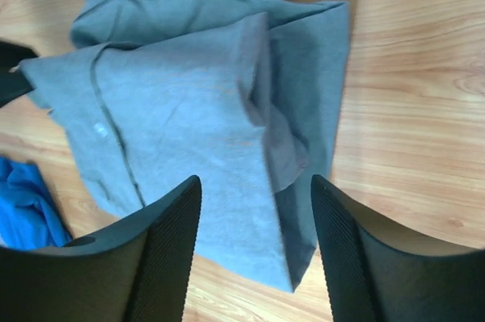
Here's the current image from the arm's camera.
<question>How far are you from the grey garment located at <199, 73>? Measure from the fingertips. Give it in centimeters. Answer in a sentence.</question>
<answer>Measured from the fingertips, the grey garment located at <199, 73> is 8.0 centimetres away.</answer>
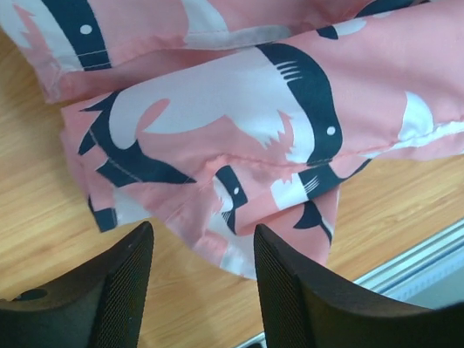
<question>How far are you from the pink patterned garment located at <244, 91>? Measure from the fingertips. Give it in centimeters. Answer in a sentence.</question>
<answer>Measured from the fingertips, the pink patterned garment located at <244, 91> is 6.2 centimetres away.</answer>
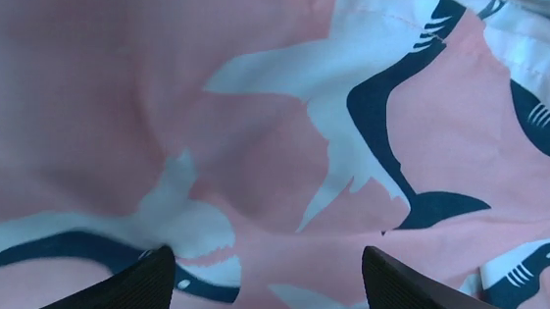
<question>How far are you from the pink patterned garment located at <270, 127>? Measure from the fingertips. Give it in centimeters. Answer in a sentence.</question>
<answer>Measured from the fingertips, the pink patterned garment located at <270, 127> is 5.2 centimetres away.</answer>
